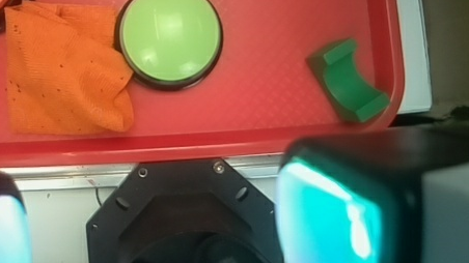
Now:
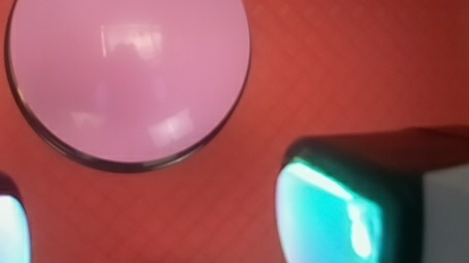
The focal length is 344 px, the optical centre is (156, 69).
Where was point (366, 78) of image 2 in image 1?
out of view
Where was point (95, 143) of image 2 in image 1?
out of view
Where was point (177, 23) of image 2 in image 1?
out of view
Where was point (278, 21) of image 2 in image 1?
out of view
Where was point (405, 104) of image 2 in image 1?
out of view
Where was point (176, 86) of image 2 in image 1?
out of view
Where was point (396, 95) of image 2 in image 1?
out of view
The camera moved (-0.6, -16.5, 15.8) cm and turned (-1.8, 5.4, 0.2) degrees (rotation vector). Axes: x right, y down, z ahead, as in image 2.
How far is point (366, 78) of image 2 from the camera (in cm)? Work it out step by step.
In image 1: out of view, so can't triangulate
Depth by eye ≈ 14.5 cm
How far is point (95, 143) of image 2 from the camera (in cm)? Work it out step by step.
In image 1: out of view, so can't triangulate
Depth by eye ≈ 9.6 cm
